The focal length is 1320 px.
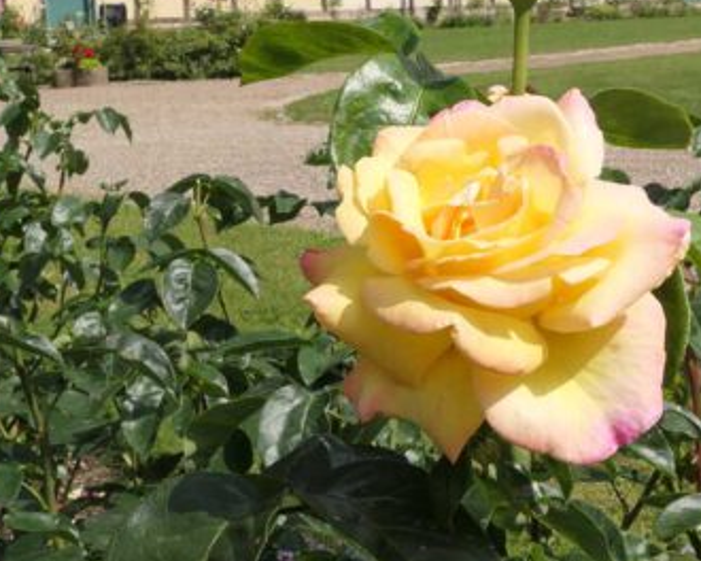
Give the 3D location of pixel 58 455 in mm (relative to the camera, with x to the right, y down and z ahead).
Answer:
(-413, 248, 1876)

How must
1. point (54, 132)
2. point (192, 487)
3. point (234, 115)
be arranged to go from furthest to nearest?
point (234, 115) → point (54, 132) → point (192, 487)

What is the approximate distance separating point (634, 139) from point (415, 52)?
18 centimetres

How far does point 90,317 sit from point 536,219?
1163mm

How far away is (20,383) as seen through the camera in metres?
1.70

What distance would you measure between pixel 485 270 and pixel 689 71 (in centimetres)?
1714

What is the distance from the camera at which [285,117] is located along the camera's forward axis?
14.4 meters

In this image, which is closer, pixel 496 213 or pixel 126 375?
pixel 496 213

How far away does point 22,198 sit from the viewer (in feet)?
9.09

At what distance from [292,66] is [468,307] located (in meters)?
0.34

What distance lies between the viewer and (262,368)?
163 centimetres

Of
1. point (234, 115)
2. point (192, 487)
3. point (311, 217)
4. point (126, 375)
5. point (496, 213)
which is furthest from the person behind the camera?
point (234, 115)

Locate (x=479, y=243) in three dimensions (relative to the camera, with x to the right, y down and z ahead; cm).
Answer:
(6, -2, 63)

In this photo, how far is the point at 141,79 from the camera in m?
20.3

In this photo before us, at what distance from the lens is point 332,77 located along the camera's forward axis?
754 inches

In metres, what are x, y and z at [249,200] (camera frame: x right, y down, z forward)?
(-0.14, -0.11, 1.87)

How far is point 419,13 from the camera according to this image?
29.9 meters

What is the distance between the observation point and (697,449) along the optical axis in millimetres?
1634

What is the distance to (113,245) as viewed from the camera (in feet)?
7.21

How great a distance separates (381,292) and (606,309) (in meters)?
0.11

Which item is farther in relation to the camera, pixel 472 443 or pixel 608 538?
pixel 608 538

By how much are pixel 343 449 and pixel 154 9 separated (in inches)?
1050

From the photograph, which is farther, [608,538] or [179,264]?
[179,264]
